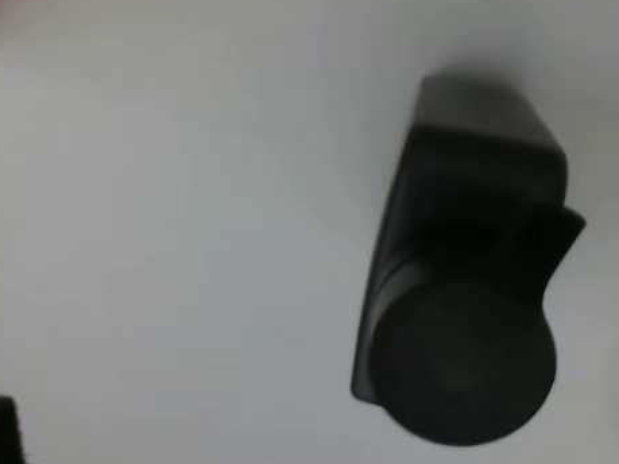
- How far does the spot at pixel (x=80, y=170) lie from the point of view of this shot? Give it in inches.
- 11.5 in
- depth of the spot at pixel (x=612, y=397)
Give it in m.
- 0.297 m
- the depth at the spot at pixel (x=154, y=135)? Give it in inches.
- 11.2 in
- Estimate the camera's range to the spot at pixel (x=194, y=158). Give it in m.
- 0.286 m
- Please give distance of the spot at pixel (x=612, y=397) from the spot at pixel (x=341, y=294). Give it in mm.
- 103 mm
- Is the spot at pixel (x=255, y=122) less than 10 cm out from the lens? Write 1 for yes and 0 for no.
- 0
